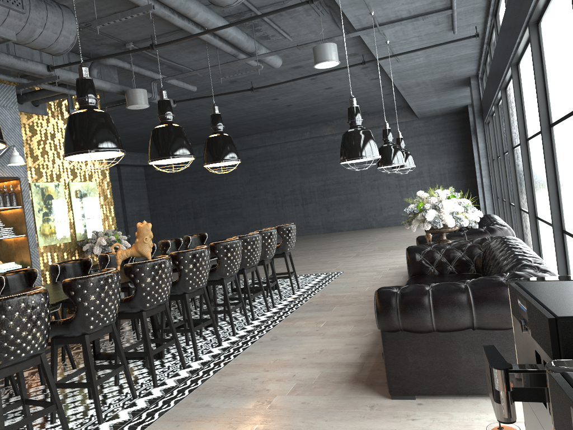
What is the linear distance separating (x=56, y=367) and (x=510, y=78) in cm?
600

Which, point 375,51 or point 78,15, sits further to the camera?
point 375,51

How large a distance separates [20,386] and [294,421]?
1.93 metres

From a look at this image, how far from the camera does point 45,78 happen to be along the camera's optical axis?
6.73 meters

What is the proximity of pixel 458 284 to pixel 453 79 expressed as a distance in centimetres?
967

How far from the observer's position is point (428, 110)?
53.1 ft

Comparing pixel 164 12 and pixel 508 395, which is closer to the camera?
pixel 508 395

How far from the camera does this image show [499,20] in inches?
269

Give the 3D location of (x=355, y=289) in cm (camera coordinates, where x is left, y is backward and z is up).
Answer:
(-103, -749, -120)

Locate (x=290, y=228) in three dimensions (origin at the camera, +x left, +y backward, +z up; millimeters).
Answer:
(-56, -7686, -281)

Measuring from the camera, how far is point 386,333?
3.40 m

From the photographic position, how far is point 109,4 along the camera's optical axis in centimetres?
655

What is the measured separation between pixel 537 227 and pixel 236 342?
3575mm

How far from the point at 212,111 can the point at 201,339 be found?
12.2 ft

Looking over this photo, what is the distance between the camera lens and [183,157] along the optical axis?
6.30 meters

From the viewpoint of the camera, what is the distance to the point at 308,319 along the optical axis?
6.02 m

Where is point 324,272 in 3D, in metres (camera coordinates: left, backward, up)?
(-0.73, -9.53, -1.21)

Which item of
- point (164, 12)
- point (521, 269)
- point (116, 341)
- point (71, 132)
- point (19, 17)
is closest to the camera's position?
point (521, 269)

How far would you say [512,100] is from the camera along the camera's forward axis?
6488mm

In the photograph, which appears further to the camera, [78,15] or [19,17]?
[78,15]

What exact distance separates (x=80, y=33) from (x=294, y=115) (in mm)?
10044

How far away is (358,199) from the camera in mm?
19186

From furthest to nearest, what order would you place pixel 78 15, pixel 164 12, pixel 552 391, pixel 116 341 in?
pixel 78 15, pixel 164 12, pixel 116 341, pixel 552 391
